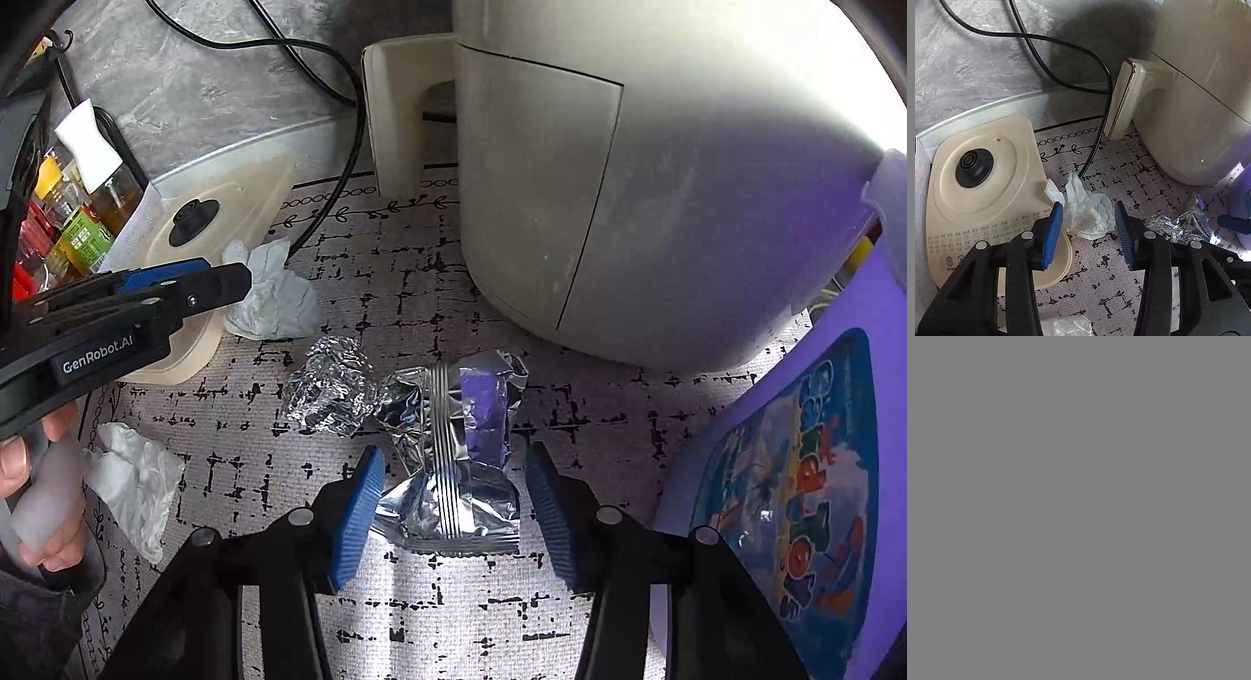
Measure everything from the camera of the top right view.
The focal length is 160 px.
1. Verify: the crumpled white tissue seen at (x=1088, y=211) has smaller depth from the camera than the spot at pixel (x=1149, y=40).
yes
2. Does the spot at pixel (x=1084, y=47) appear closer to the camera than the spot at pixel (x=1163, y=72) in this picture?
no
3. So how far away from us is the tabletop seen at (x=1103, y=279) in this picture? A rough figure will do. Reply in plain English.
From the look of it, the tabletop seen at (x=1103, y=279) is 132 millimeters from the camera.
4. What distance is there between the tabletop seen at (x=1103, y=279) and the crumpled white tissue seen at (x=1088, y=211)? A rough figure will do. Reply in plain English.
A string stretched from the tabletop seen at (x=1103, y=279) to the crumpled white tissue seen at (x=1088, y=211) would measure 75 millimeters.
